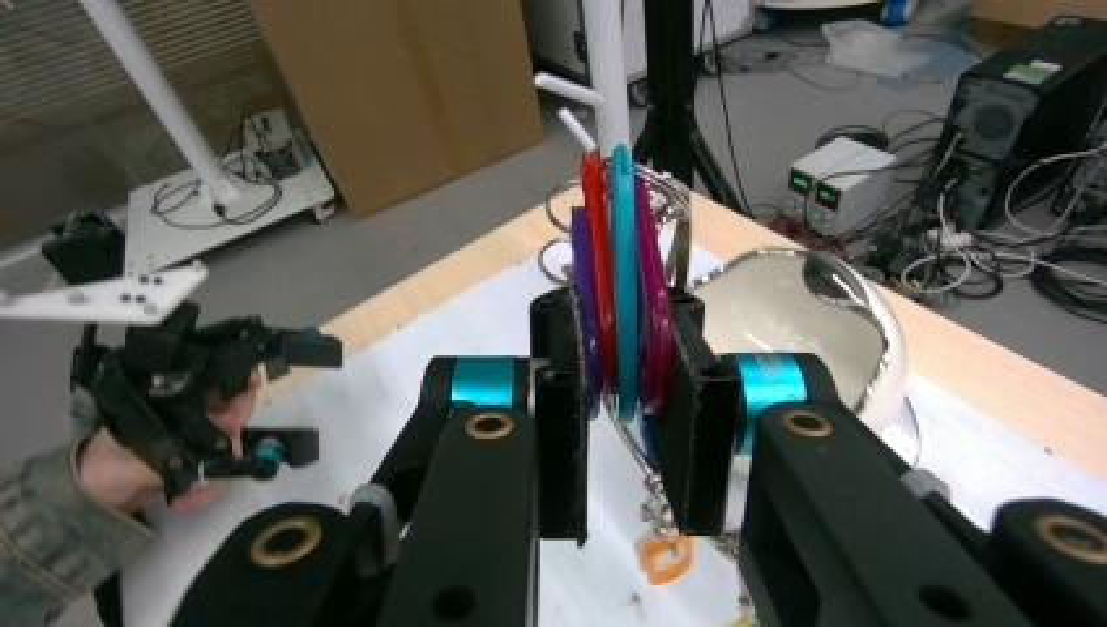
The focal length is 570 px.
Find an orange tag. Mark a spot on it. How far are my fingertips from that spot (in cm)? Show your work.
Where the fingertips would meet: at (598, 345), depth ≈ 11.2 cm
Orange tag: at (667, 568), depth ≈ 31.5 cm
Ahead = object depth − fingertip depth = 31.5 − 11.2 = 20.3 cm
Right of the fingertips ≈ 5.4 cm
Down from the fingertips ≈ 13.6 cm
Total distance = √(ahead² + right² + down²) = √(20.3² + 5.4² + 13.6²) = 25.0 cm
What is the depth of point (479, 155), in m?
1.987
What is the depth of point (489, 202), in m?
1.833
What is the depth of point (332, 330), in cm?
54.8
